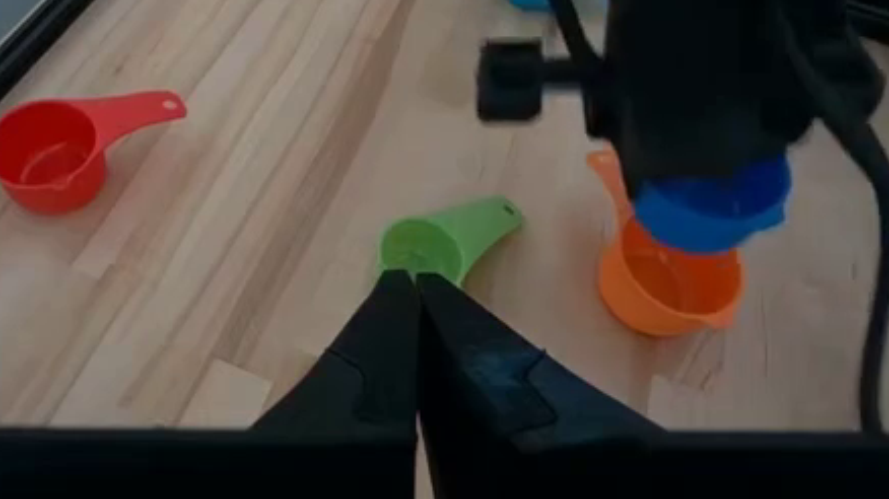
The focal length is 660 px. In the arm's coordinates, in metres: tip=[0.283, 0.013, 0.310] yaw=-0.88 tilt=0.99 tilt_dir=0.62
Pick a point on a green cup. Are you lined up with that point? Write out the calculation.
Green cup: at (437, 242)
Going straight down, the gripper lands: below the picture
Offset right in the picture ~ 0.069 m
Offset up in the picture ~ 0.196 m
Picture right, in the arm's axes = (cos(yaw), sin(yaw)) = (cos(-0.88), sin(-0.88)) = (0.637, -0.771)
Picture up, in the arm's axes = (-sin(yaw), cos(yaw)) = (0.771, 0.637)
Move = offset right * picture right + offset up * picture up = 0.069 * (0.637, -0.771) + 0.196 * (0.771, 0.637) = (0.195, 0.072) m
Target = tip + move = (0.283, 0.013) + (0.195, 0.072) = (0.478, 0.085) m
Distance to move = sqrt(0.195**2 + 0.072**2) = 0.208 m
Lined up (within 0.02 m)? 0.208 >= 0.02, so no
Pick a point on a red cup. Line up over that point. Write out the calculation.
Red cup: at (49, 138)
Going straight down, the gripper lands: below the picture
Offset right in the picture ~ -0.211 m
Offset up in the picture ~ 0.267 m
Picture right, in the arm's axes = (cos(yaw), sin(yaw)) = (cos(-0.88), sin(-0.88)) = (0.637, -0.771)
Picture up, in the arm's axes = (-sin(yaw), cos(yaw)) = (0.771, 0.637)
Move = offset right * picture right + offset up * picture up = -0.211 * (0.637, -0.771) + 0.267 * (0.771, 0.637) = (0.071, 0.333) m
Target = tip + move = (0.283, 0.013) + (0.071, 0.333) = (0.354, 0.346) m
Distance to move = sqrt(0.071**2 + 0.333**2) = 0.340 m
Lined up to begin with (within 0.02 m)? 0.340 >= 0.02, so no
